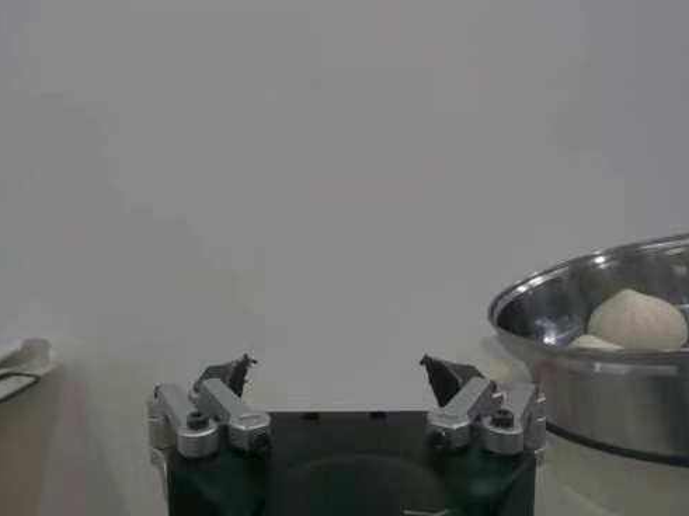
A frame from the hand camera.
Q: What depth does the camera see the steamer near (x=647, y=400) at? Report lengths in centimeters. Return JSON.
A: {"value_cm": 29.0}
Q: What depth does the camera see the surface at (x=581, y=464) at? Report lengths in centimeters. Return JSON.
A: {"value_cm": 33.7}
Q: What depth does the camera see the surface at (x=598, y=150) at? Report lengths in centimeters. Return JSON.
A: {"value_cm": 68.3}
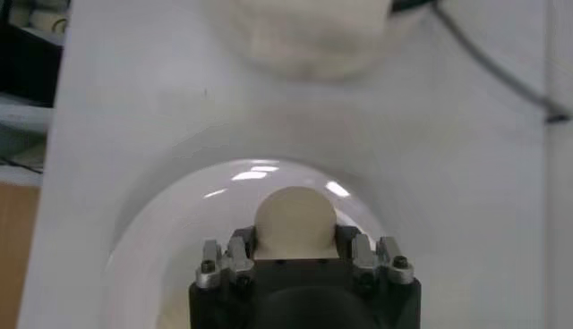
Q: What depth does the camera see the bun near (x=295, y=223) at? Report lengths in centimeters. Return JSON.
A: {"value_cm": 22.5}
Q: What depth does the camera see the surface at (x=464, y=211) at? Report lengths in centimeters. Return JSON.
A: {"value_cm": 36.9}
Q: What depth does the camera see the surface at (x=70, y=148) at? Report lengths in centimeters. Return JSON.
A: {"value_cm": 32.5}
